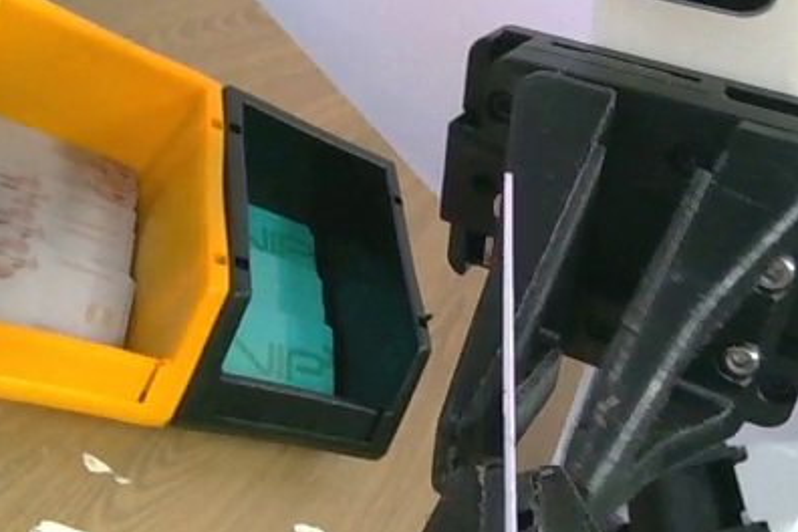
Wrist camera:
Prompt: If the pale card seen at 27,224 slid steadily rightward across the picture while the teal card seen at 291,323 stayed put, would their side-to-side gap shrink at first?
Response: yes

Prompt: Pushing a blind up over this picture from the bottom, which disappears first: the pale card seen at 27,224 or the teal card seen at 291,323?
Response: the teal card

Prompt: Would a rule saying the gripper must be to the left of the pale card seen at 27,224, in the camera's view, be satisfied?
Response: no

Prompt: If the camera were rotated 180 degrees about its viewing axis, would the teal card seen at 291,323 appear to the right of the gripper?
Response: yes

